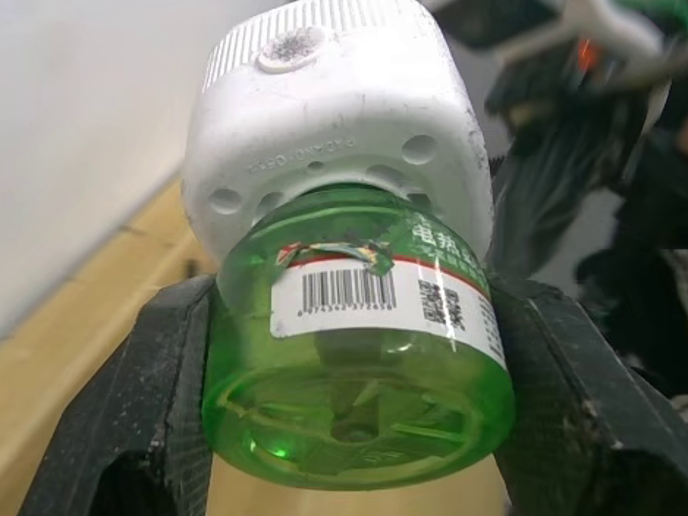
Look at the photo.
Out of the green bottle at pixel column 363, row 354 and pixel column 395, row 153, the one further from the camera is pixel column 395, row 153.
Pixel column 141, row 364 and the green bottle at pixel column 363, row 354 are 2.6 centimeters apart.
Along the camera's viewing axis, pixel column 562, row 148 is 22.6 centimeters out.
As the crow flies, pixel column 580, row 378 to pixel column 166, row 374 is 4.6 centimeters.
